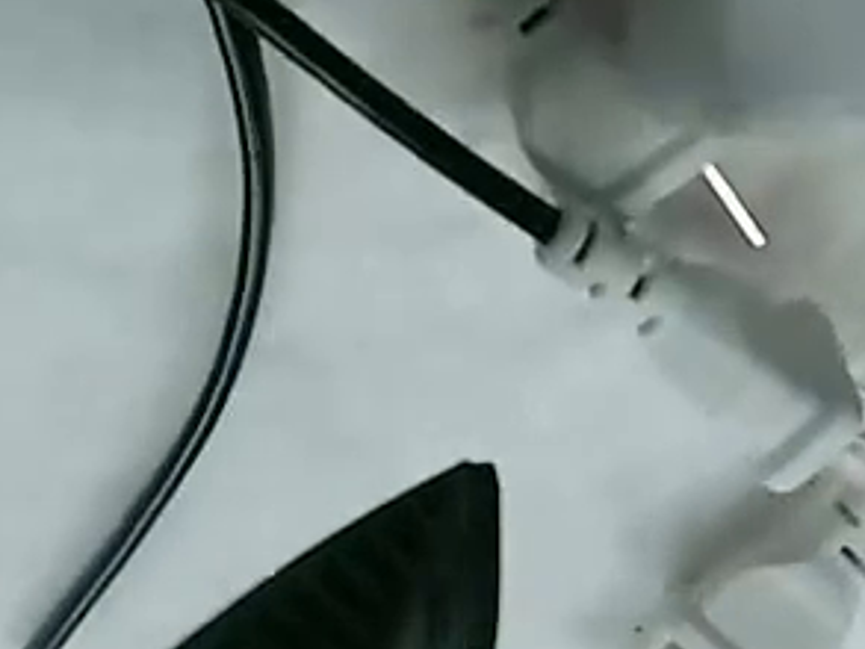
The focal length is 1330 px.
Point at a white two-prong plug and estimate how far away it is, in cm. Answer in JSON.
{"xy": [766, 618], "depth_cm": 17.6}
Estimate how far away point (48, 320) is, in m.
0.150
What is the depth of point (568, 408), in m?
0.168
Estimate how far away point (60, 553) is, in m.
0.164
